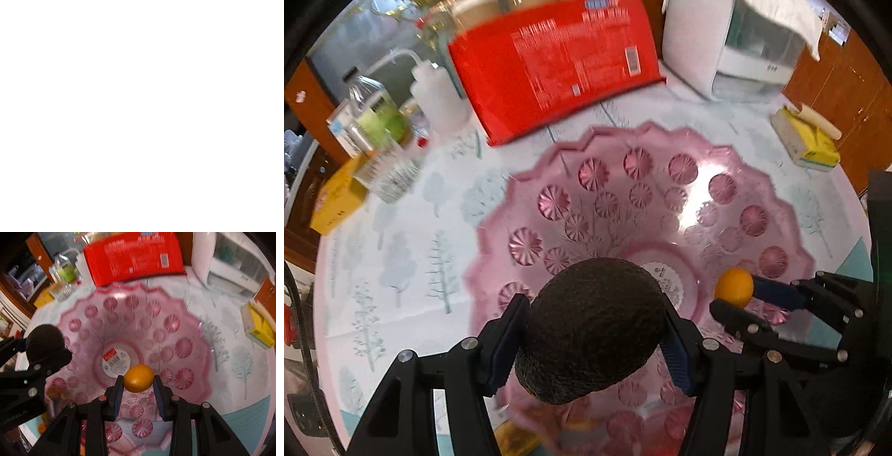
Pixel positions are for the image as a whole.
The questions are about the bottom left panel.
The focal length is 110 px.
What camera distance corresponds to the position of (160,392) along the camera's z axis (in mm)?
85

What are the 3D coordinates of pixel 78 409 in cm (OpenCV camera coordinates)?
(-4.7, 4.6, 6.2)

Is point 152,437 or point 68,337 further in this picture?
point 68,337

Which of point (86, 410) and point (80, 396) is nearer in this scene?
point (86, 410)

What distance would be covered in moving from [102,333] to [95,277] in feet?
0.616

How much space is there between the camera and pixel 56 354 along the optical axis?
3.20 inches

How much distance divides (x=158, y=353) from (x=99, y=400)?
12.0 centimetres

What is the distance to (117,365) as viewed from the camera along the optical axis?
181 mm

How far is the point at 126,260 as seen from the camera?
20.1 centimetres

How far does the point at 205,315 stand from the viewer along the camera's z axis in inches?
7.90

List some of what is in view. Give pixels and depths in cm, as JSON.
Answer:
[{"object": "glossy orange", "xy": [139, 378], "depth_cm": 10.5}]

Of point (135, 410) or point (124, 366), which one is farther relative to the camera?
point (124, 366)

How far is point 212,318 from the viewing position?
0.196 m

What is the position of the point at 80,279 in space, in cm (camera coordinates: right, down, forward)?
(-24.9, -30.7, 32.6)

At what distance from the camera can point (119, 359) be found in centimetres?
18.4

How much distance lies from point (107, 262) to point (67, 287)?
20.3 centimetres

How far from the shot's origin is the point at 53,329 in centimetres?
8.5

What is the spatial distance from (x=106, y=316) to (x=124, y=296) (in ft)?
0.175
